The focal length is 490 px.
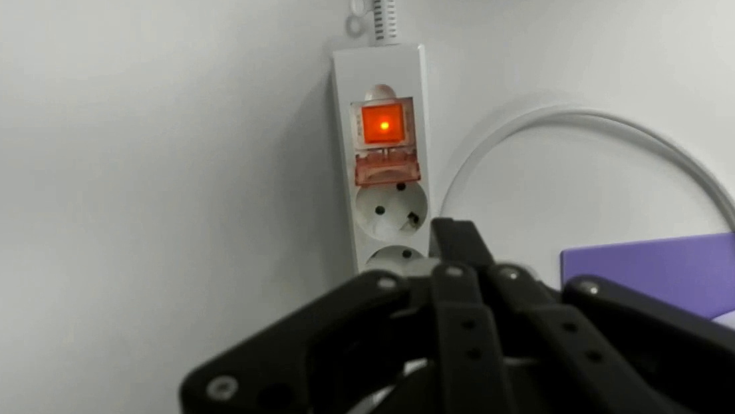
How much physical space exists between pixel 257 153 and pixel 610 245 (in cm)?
23.9

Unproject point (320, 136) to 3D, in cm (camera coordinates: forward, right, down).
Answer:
(30.9, -3.0, -4.5)

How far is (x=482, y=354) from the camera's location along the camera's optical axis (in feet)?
0.29

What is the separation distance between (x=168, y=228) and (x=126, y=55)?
0.370 ft

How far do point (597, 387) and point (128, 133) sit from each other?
30.9cm

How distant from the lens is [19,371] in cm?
36.4

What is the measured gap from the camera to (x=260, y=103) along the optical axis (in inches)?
11.97

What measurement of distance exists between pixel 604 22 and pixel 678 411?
10.52 inches

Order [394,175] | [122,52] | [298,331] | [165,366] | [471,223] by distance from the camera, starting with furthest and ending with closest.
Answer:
[165,366] → [122,52] → [394,175] → [471,223] → [298,331]

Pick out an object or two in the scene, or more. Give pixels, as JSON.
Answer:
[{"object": "clear reddish switch cover", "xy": [387, 170]}]

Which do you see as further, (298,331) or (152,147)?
(152,147)

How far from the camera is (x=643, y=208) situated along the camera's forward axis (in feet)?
1.03

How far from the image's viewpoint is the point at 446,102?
30.1cm

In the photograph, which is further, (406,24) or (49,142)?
(49,142)

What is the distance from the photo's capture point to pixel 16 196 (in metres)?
0.32

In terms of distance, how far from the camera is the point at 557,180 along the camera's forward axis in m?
0.31

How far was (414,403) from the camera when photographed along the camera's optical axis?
0.09 meters

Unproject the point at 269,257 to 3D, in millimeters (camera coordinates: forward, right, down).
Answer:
(334, -67, 34)
